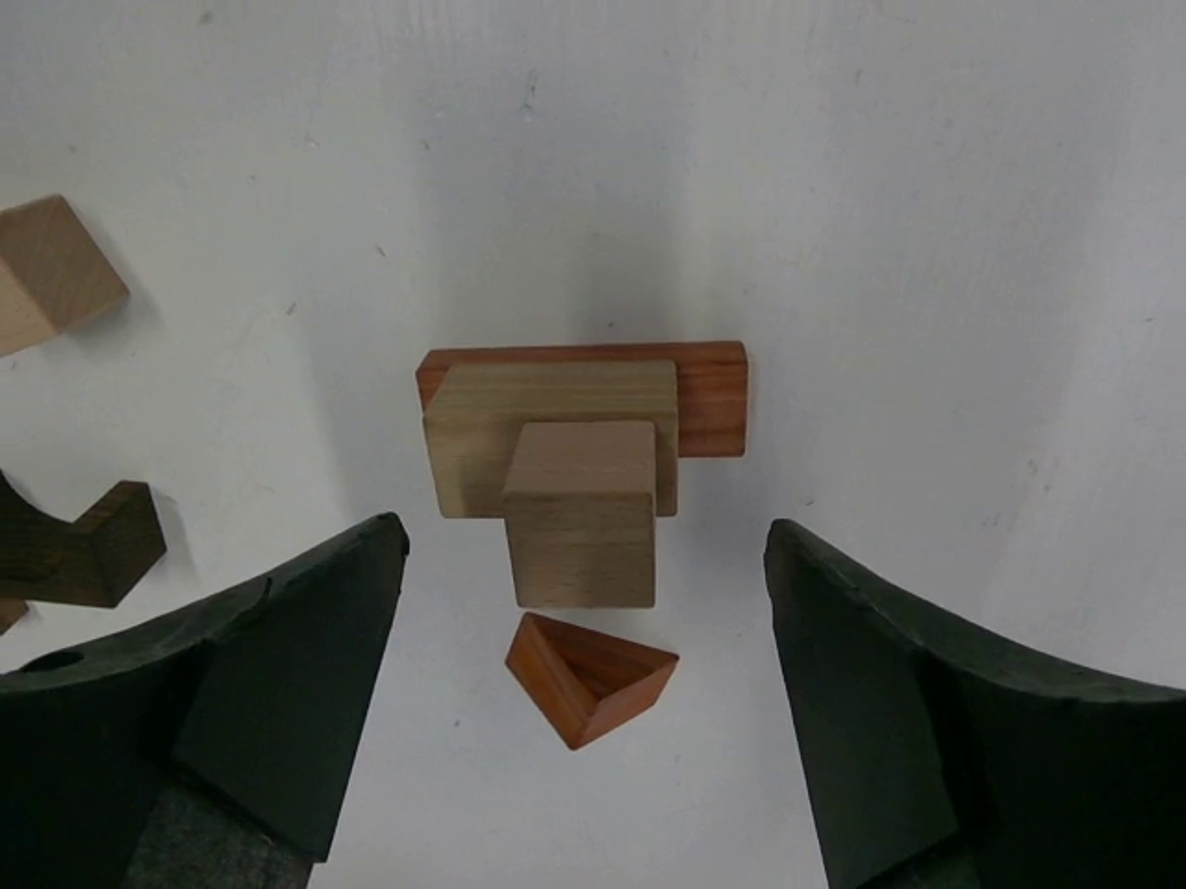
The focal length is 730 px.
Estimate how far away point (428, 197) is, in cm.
18.6
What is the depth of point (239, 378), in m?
0.217
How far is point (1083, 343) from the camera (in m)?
0.196
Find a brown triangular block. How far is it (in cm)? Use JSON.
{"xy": [590, 680], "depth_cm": 24.3}
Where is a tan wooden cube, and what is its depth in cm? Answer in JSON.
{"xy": [579, 495], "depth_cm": 14.1}
